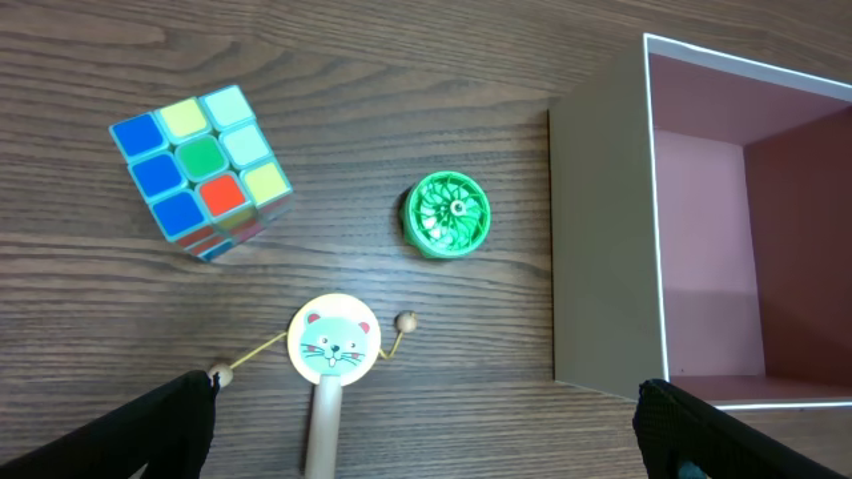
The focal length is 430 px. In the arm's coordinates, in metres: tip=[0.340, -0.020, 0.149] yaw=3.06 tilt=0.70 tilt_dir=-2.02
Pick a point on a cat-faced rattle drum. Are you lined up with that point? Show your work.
Cat-faced rattle drum: pixel (334, 345)
Spot straight below the gripper: (346, 350)
Offset right in the picture ≈ -0.006 m
Offset up in the picture ≈ 0.003 m
Picture right, in the arm's axes = (cos(yaw), sin(yaw)) = (cos(3.06), sin(3.06)) = (-0.997, 0.082)
Picture up, in the arm's axes = (-sin(yaw), cos(yaw)) = (-0.082, -0.997)
Move = offset right · picture right + offset up · picture up = -0.006 · (-0.997, 0.082) + 0.003 · (-0.082, -0.997) = (0.006, -0.003) m
Goal = tip + move = (0.340, -0.020) + (0.006, -0.003) = (0.346, -0.023) m
Distance to move = √(0.006² + (-0.003)²) = 0.007 m
Lined up (within 0.02 m)? 0.007 < 0.02, so yes
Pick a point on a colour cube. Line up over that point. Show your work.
Colour cube: pixel (204, 170)
Spot straight below the gripper: (346, 350)
Offset right in the picture ≈ -0.070 m
Offset up in the picture ≈ 0.079 m
Picture right, in the arm's axes = (cos(yaw), sin(yaw)) = (cos(3.06), sin(3.06)) = (-0.997, 0.082)
Picture up, in the arm's axes = (-sin(yaw), cos(yaw)) = (-0.082, -0.997)
Move = offset right · picture right + offset up · picture up = -0.070 · (-0.997, 0.082) + 0.079 · (-0.082, -0.997) = (0.063, -0.085) m
Goal = tip + move = (0.340, -0.020) + (0.063, -0.085) = (0.403, -0.105) m
Distance to move = √(0.063² + (-0.085)²) = 0.106 m
Already lined up (within 0.02 m)? 0.106 ≥ 0.02, so no
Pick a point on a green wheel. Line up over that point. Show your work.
Green wheel: pixel (449, 214)
Spot straight below the gripper: (346, 350)
Offset right in the picture ≈ 0.055 m
Offset up in the picture ≈ 0.077 m
Picture right, in the arm's axes = (cos(yaw), sin(yaw)) = (cos(3.06), sin(3.06)) = (-0.997, 0.082)
Picture up, in the arm's axes = (-sin(yaw), cos(yaw)) = (-0.082, -0.997)
Move = offset right · picture right + offset up · picture up = 0.055 · (-0.997, 0.082) + 0.077 · (-0.082, -0.997) = (-0.061, -0.072) m
Goal = tip + move = (0.340, -0.020) + (-0.061, -0.072) = (0.279, -0.092) m
Distance to move = √((-0.061)² + (-0.072)²) = 0.094 m
Already lined up (within 0.02 m)? 0.094 ≥ 0.02, so no
